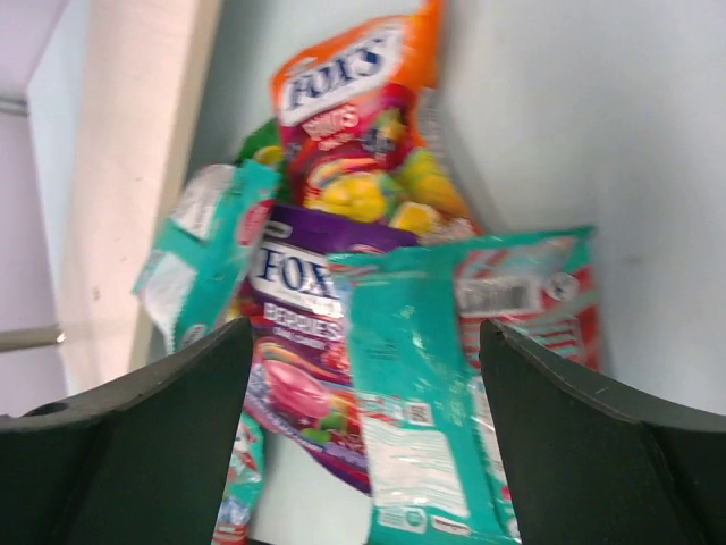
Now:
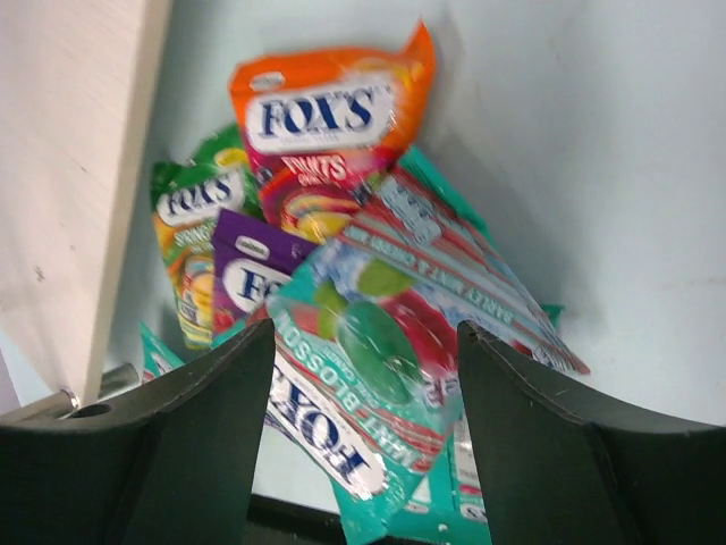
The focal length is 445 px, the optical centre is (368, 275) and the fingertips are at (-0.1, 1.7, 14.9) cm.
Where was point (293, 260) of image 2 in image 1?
[315, 236]
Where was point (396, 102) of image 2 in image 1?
[402, 38]
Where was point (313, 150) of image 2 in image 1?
[329, 106]
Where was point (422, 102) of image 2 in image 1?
[431, 38]
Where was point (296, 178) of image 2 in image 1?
[318, 146]
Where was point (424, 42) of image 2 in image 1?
out of view
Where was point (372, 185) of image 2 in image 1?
[384, 125]
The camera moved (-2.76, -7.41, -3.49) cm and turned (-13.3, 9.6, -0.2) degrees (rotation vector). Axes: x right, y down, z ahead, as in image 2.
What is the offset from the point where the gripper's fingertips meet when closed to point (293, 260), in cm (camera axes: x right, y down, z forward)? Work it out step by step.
Same point in image 1: (315, 236)
Lens distortion: small
Without the rotation = (315, 236) rotated by (13.3, -9.6, 0.2) degrees = (232, 124)
Disparity in y = 124 - 260 = -136 px
Pixels from centre = 124 - 275 = -151 px
Depth = (focal length · move down - pixels from centre · move ahead) / disparity = (445 · (-7.41) - (-151) · (-3.49)) / (-136) = (-3297.45 - 526.99) / (-136) = -3824.44 / (-136) = 28.1 cm
Right of the camera = (x - centre x) · depth / focal length = (293 - 368) · 28.1 / 445 = -4.7 cm
Down from the camera = (y - centre y) · depth / focal length = (260 - 275) · 28.1 / 445 = -0.9 cm
From the fingertips = (right, down, depth) - fingertips = (-4.7, -0.9, 28.1) - (-0.1, 1.7, 14.9) = (-4.6, -2.6, 13.2) cm
Between the fingers? no
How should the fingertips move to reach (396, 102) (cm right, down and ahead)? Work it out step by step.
Same point in image 1: (402, 38)
Lens distortion: small
Without the rotation = (402, 38) rotated by (13.3, -9.6, 0.2) degrees = (327, -117)
Disparity in y = -117 - 102 = -219 px
Pixels from centre = -117 - 275 = -392 px
Depth = (focal length · move down - pixels from centre · move ahead) / disparity = (445 · (-7.41) - (-392) · (-3.49)) / (-219) = (-3297.45 - 1368.08) / (-219) = -4665.53 / (-219) = 21.3 cm
Right of the camera = (x - centre x) · depth / focal length = (396 - 368) · 21.3 / 445 = 1.3 cm
Down from the camera = (y - centre y) · depth / focal length = (102 - 275) · 21.3 / 445 = -8.3 cm
From the fingertips = (right, down, depth) - fingertips = (1.3, -8.3, 21.3) - (-0.1, 1.7, 14.9) = (1.4, -10.0, 6.4) cm
Between the fingers? no
